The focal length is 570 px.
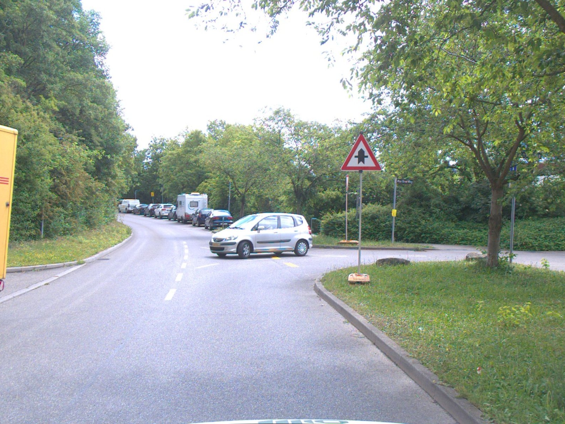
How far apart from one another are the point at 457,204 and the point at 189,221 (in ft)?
106

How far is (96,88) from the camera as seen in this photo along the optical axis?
24499 mm

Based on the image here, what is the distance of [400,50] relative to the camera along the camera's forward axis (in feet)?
19.9

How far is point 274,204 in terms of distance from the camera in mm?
44073

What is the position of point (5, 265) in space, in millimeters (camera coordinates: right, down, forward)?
(-3837, 700, 7837)

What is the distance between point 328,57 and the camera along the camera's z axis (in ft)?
24.7

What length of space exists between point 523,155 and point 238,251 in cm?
922

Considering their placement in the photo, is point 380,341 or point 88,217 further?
point 88,217

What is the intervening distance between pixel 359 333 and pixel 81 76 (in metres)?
20.3

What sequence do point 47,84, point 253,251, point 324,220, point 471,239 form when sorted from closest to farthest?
1. point 253,251
2. point 47,84
3. point 471,239
4. point 324,220

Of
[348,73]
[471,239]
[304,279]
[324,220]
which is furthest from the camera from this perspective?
[324,220]

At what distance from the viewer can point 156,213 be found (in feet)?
233

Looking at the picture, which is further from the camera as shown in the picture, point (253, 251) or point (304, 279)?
point (253, 251)

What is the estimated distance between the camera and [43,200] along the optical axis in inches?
773

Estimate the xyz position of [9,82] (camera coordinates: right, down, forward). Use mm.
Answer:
(-9275, -4183, 19198)

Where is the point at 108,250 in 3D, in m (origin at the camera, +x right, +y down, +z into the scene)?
(-6.29, 1.33, 20.51)

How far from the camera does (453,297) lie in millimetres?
9989

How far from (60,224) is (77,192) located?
131 centimetres

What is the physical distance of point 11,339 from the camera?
6.97 meters

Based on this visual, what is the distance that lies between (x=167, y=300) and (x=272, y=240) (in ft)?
32.5

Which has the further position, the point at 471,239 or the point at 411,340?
the point at 471,239

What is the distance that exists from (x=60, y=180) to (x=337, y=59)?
15858mm

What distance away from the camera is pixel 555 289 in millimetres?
10939
